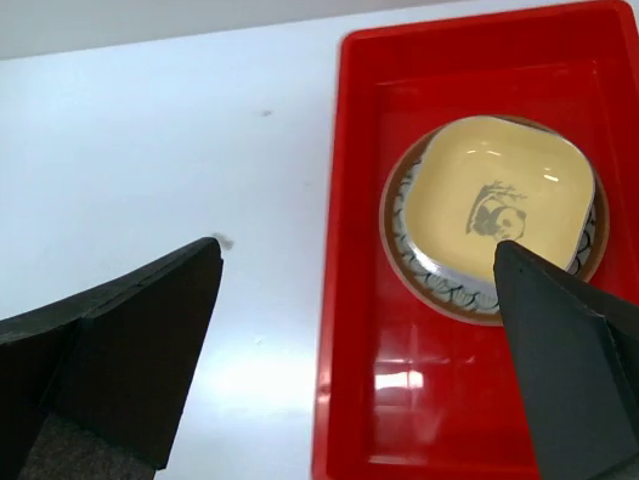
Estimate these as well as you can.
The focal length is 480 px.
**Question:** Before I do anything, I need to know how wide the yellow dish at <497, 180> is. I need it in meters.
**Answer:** About 0.146 m, judging by the image.

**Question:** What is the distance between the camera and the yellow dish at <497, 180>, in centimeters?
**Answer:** Depth: 43.4 cm.

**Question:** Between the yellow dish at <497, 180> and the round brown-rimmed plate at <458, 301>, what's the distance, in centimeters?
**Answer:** roughly 11.4 cm

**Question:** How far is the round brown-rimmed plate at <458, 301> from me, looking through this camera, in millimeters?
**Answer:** The round brown-rimmed plate at <458, 301> sits about 416 mm away.

